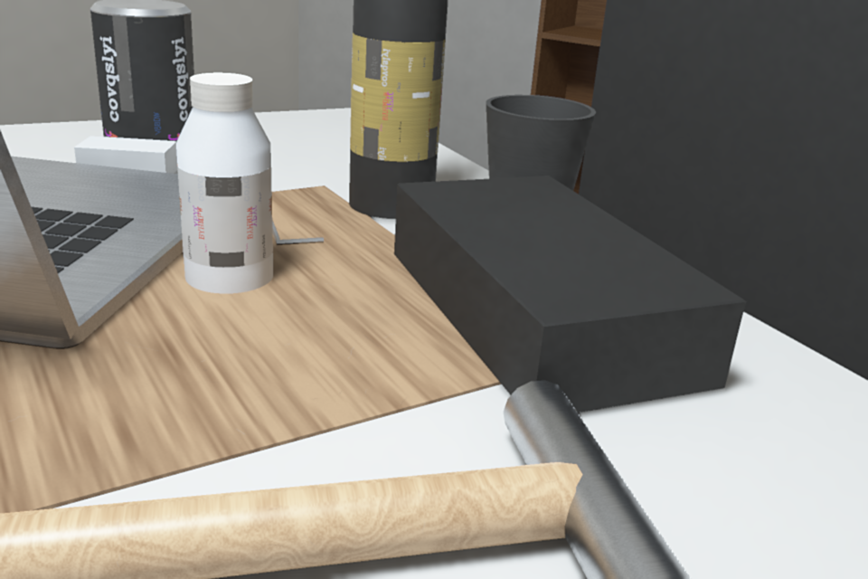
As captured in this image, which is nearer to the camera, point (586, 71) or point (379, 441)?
point (379, 441)

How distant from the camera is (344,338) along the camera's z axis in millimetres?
400

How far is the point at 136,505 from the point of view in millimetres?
248

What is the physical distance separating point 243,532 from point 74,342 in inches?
6.77

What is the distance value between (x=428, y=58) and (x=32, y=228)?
10.76 inches

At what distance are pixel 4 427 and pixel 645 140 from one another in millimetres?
771

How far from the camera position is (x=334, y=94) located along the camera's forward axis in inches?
156.69

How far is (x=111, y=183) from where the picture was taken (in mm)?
548

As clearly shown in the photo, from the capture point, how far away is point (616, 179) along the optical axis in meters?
0.990

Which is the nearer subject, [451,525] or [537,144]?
[451,525]

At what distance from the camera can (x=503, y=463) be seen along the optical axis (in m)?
0.321

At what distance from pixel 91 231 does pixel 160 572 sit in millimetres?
278

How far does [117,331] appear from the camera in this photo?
392mm

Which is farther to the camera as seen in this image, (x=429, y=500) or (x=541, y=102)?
(x=541, y=102)

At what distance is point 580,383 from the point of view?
1.135ft

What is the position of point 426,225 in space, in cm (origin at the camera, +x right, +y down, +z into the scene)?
(-0.4, -3.4, 44.1)

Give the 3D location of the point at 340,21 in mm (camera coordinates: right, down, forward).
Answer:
(-432, -1237, 3823)

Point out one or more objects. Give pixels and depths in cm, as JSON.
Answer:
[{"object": "block", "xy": [128, 154], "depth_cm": 59.2}, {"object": "bottle", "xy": [225, 188], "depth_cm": 41.3}]
